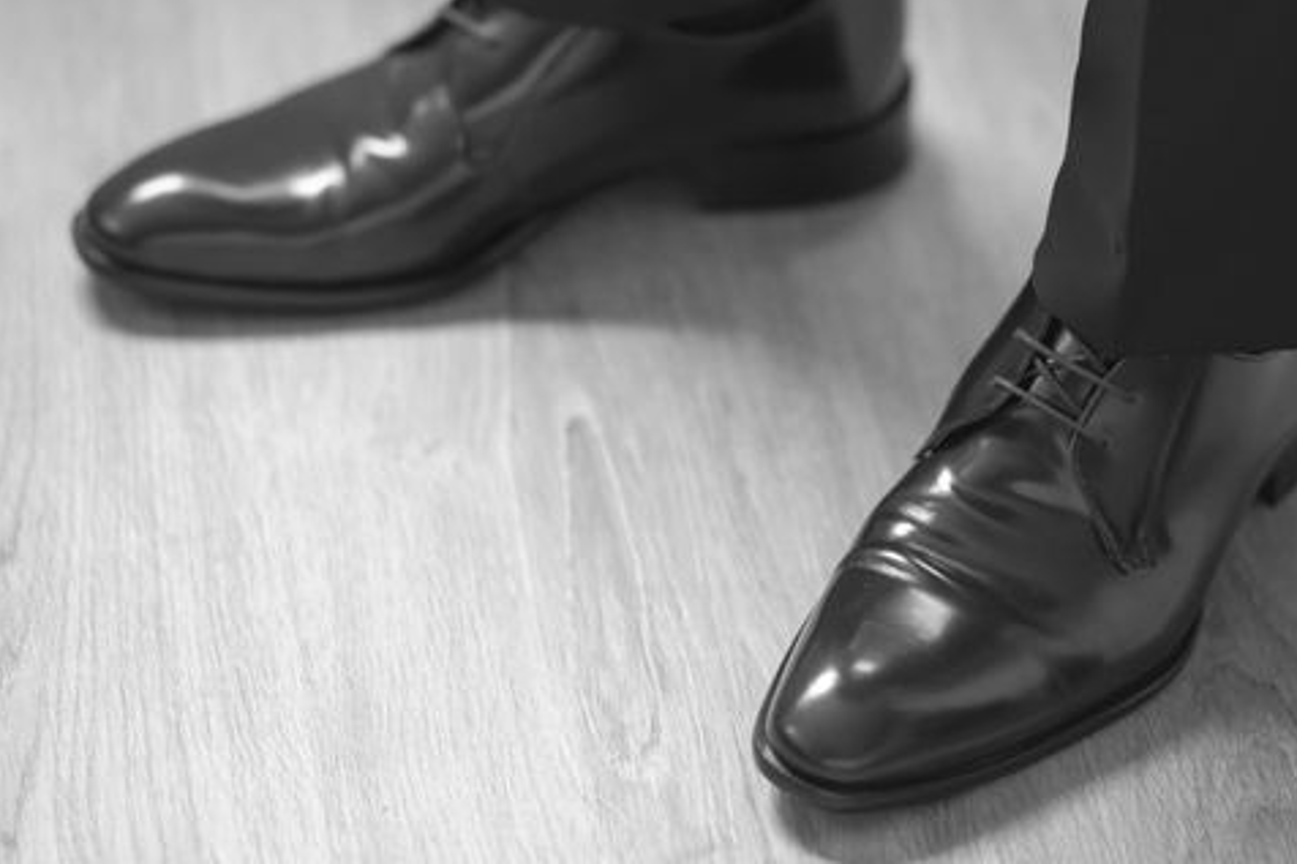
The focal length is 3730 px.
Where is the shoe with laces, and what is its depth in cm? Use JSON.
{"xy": [508, 143], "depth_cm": 122.9}
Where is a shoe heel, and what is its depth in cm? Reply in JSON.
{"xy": [805, 164], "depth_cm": 127.2}
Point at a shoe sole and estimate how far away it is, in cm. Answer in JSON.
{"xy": [693, 175], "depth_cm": 127.2}
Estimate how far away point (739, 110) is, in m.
1.253
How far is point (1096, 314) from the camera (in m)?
1.066
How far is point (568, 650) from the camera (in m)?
1.117
